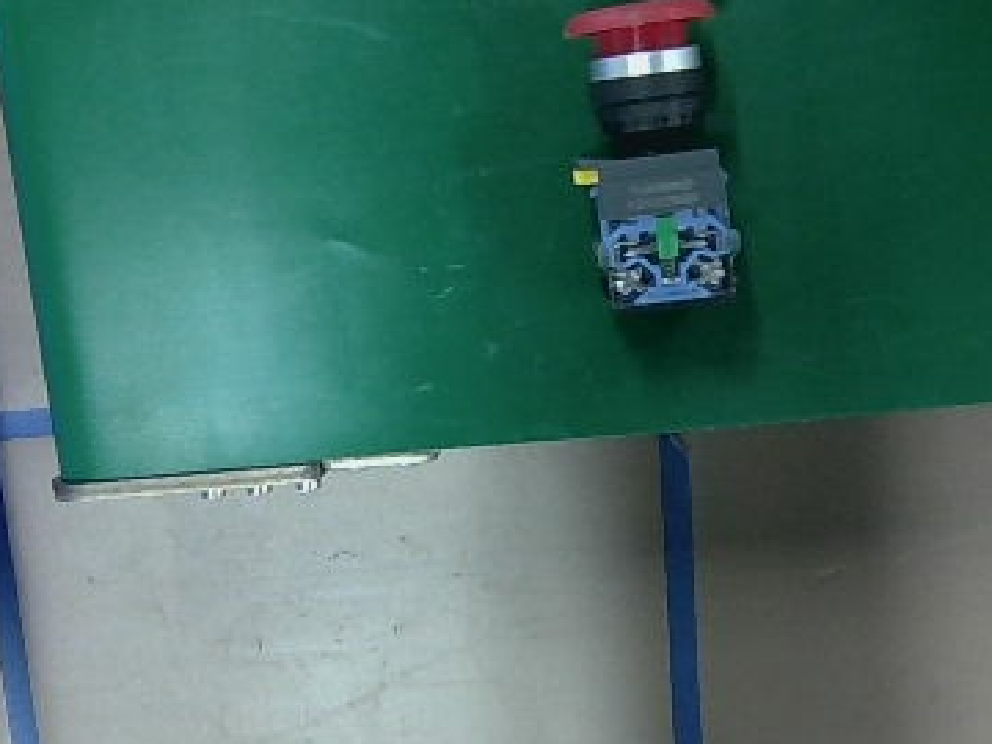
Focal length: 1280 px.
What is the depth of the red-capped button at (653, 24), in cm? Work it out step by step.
Real size ≈ 3.9 cm
Edges: (569, 36), (711, 16)
Size in the image = √((711 - 569)² + (36 - 16)²) = 143 px
Depth = focal length · real size / size in the image = 1280 · 3.9 / 143 = 34.9 cm
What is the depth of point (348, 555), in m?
0.450
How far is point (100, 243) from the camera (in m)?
0.364
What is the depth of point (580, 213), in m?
0.359
